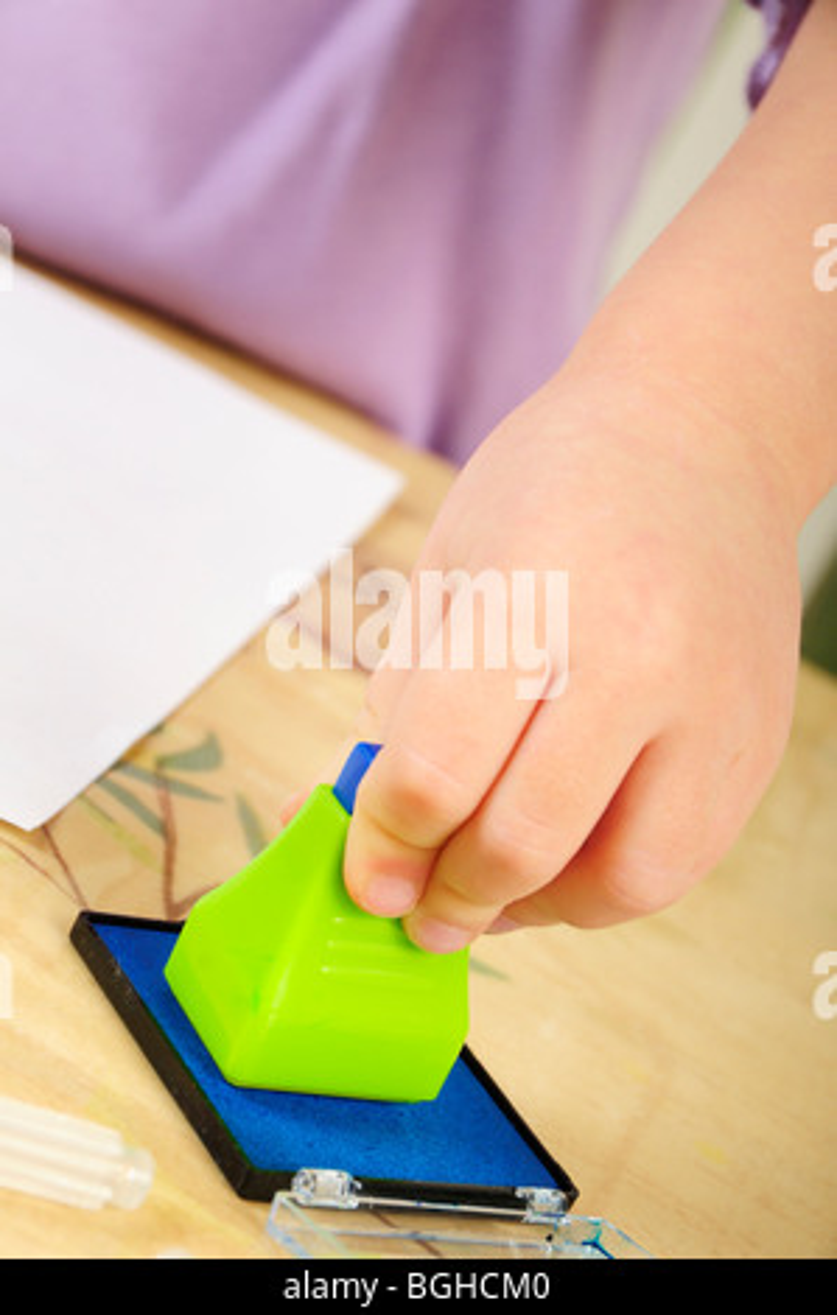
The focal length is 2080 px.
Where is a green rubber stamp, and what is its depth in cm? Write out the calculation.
Position in the image: (317, 972)
Endpoints: (244, 868), (407, 1100)
Span in the image = sqrt((407 - 244)^2 + (1100 - 868)^2) = 284 px
Real span ≈ 3.8 cm
Depth = focal length * real span / span in the image = 2080 * 3.8 / 284 = 27.8 cm
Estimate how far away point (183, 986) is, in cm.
28.4
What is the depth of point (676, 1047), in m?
0.34
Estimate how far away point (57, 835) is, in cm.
31.1
